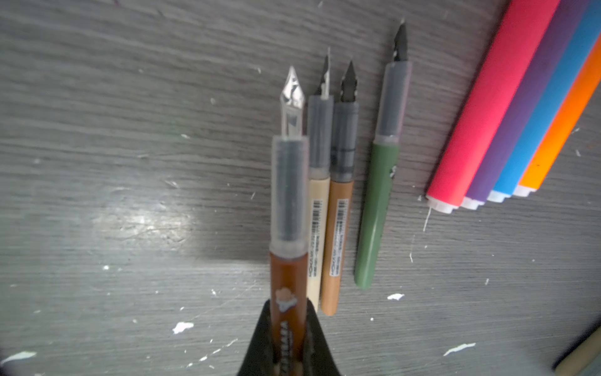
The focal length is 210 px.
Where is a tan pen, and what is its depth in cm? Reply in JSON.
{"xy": [347, 107], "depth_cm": 8.4}
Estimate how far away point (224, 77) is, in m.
0.08
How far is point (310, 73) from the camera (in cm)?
8.6
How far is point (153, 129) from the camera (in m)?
0.08
